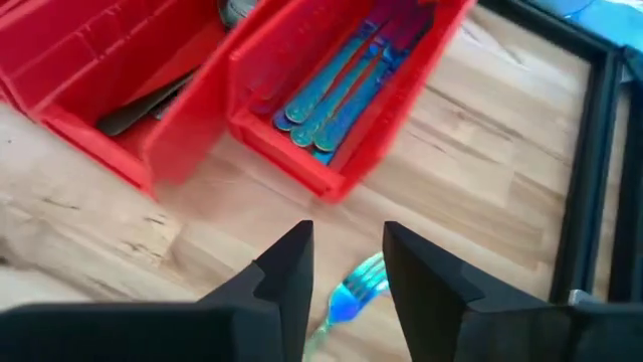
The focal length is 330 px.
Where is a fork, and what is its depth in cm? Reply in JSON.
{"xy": [365, 283], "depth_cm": 25.6}
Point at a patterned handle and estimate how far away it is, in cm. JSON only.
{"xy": [319, 335], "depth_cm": 24.2}
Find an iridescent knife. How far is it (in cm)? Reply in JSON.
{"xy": [329, 136], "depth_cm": 28.6}
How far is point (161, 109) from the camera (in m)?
0.27
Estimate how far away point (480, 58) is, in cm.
35.7
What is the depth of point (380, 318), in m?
0.25
